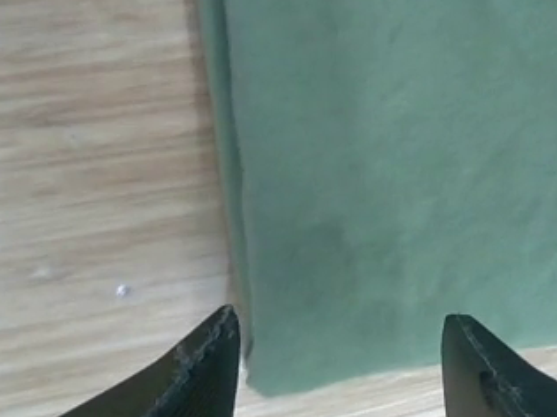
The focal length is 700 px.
Of the surface at 234,324 and the surface at 115,112, which has the smaller depth? The surface at 234,324
Quick one: depth of the surface at 373,34? ~0.186 m
How far from the camera would you say the surface at 207,165 is? ~0.188 m
How far does the surface at 225,200 lie from the point of view of this shot? ~0.191 m
From this vantage point, how far off is the surface at 43,295? ~0.190 m
Please determine how far apart the surface at 234,324 and the surface at 373,34 are. ~0.088 m
